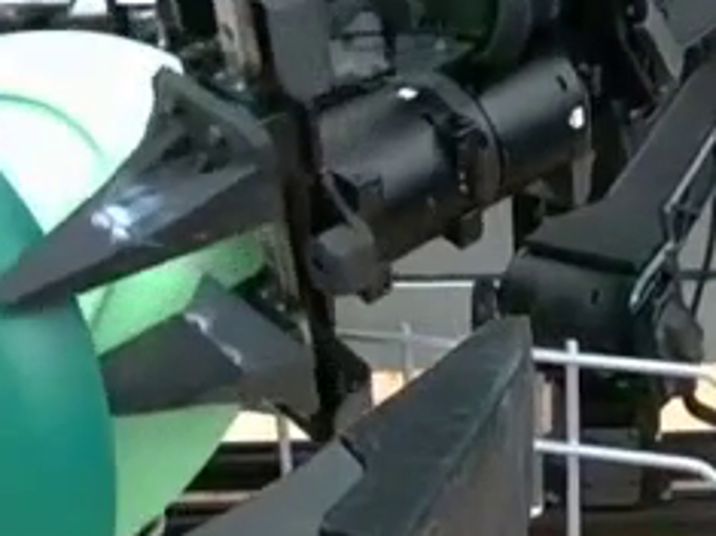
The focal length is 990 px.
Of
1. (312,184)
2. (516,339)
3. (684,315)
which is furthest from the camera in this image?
(684,315)

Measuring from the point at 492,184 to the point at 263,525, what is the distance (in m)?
0.293

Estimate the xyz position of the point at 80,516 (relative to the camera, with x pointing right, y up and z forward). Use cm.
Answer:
(-7.3, -6.7, 29.3)

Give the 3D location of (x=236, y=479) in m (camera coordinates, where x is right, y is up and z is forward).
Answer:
(-0.057, -0.104, 0.517)

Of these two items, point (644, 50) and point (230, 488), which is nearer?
point (644, 50)

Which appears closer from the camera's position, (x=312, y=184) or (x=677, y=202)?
(x=312, y=184)

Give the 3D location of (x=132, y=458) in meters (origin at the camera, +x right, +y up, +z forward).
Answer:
(-0.066, -0.057, 0.324)

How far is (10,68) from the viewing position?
0.368 metres

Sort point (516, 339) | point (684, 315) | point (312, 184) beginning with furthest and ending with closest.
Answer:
point (684, 315) → point (312, 184) → point (516, 339)

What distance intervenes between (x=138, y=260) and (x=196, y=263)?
0.054m

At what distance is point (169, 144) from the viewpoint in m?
0.307

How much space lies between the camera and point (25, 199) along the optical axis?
0.322 meters

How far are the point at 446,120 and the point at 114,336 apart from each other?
4.93 inches

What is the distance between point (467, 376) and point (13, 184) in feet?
0.859

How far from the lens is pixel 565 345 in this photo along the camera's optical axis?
1.446 feet

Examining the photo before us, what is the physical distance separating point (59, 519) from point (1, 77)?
15.6 cm

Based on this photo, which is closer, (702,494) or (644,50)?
(644,50)

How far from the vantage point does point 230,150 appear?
296mm

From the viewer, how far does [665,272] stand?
444mm

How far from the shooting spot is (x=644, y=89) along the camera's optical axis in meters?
0.388

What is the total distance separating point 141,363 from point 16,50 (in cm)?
13.4

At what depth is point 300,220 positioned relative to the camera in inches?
12.66

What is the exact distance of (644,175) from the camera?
46.2 cm
